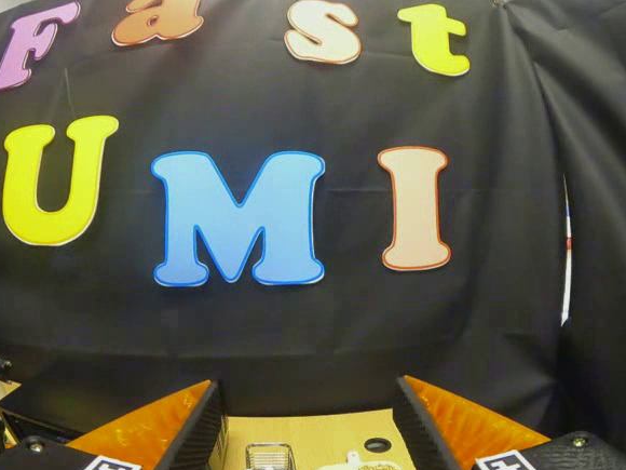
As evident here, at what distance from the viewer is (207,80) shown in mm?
664

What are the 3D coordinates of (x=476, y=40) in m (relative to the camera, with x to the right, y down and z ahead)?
(0.476, -0.634, 0.764)

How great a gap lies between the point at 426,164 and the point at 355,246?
0.891ft

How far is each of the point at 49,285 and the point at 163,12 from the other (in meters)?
0.79

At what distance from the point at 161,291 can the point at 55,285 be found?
0.26 metres

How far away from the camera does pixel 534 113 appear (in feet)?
2.37

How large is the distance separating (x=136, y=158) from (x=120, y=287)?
309 millimetres

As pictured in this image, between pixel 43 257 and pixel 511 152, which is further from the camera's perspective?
pixel 511 152

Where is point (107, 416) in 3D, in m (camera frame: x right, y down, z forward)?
(-0.490, 0.494, 0.612)

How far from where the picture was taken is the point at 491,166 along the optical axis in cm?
75.9

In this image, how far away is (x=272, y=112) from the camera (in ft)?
2.27

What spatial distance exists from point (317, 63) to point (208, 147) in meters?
0.34

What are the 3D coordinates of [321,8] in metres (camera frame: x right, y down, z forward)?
(0.027, -0.664, 0.712)

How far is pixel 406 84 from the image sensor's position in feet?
2.44

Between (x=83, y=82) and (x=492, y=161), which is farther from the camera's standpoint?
(x=492, y=161)

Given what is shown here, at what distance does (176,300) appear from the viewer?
65.5cm

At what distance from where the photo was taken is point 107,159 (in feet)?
2.04

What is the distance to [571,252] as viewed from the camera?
678mm

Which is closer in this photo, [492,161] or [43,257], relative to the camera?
[43,257]

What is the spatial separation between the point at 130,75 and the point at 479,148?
85.1 cm

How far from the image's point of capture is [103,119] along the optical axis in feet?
2.01
